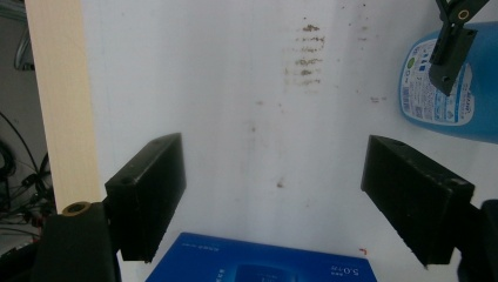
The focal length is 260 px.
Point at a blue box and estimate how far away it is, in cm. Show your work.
Position in the image: (204, 259)
Endpoints: (165, 257), (348, 257)
Apparent span = 348 - 165 = 183 px
Real span ~ 22.3 cm
Distance = focal length * real span / apparent span = 260 * 22.3 / 183 = 31.7 cm
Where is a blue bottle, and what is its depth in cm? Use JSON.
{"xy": [458, 114], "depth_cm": 17.5}
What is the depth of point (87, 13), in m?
0.296
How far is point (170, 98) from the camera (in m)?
0.305
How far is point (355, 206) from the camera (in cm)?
30.3
